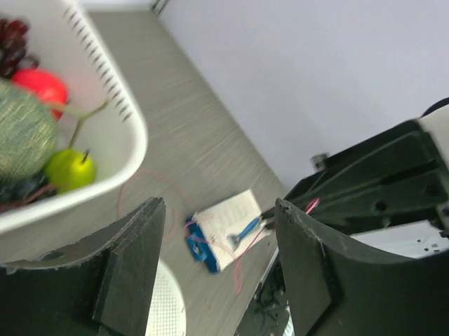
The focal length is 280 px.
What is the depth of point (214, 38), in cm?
77.8
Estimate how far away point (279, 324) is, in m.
0.573
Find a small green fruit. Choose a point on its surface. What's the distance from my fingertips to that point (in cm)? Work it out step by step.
Where the fingertips would meet: pixel (218, 203), depth ≈ 14.9 cm
Small green fruit: pixel (71, 169), depth ≈ 34.4 cm
Ahead = object depth - fingertip depth = 34.4 - 14.9 = 19.5 cm
Right of the fingertips ≈ -19.0 cm
Down from the fingertips ≈ -1.8 cm
Straight-line distance = √(ahead² + right² + down²) = √(19.5² + (-19.0)² + (-1.8)²) = 27.3 cm
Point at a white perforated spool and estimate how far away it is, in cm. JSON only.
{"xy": [167, 309], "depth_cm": 36.8}
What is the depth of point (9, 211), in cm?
28.8
